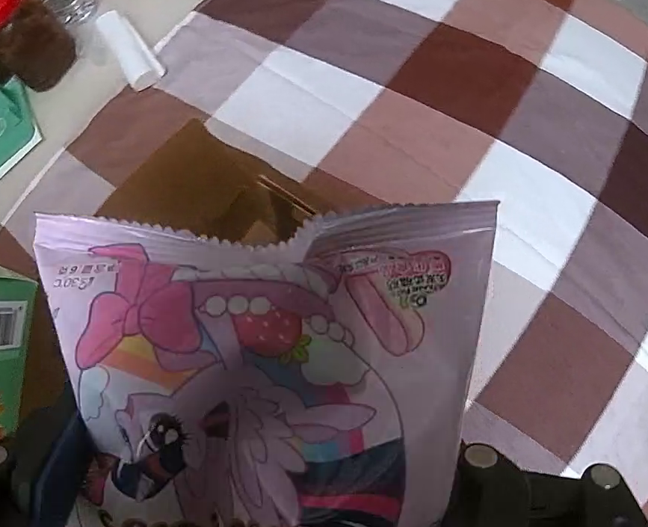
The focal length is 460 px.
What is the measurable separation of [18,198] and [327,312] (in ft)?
1.319

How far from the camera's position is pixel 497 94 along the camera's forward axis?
1.206 ft

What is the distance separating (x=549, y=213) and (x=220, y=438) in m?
0.344

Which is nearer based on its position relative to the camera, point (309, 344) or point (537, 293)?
point (309, 344)

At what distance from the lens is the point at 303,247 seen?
80 mm

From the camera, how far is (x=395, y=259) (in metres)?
0.079

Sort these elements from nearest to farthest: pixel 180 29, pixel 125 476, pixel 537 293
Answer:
1. pixel 125 476
2. pixel 537 293
3. pixel 180 29

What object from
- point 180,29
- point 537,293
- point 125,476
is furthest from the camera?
point 180,29

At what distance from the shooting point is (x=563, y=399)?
0.315m

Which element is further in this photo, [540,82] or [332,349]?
[540,82]

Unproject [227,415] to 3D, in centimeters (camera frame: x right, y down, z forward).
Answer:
(-1.6, 2.7, 7.8)

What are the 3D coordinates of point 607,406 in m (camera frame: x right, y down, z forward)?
(0.238, 0.116, 0.313)

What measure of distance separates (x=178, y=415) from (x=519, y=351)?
0.311 meters

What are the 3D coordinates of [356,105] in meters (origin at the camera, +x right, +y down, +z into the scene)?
(0.031, -0.131, 0.370)

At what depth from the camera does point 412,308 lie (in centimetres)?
7.9

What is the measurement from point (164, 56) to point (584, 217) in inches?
15.79

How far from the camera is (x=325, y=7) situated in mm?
392

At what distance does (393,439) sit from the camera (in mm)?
78

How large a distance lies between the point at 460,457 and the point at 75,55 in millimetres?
497

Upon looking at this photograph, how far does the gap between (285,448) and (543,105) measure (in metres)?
0.395

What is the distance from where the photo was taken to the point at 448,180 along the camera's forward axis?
35.0 cm

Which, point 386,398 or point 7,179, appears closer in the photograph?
point 386,398

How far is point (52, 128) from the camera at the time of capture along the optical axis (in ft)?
1.243
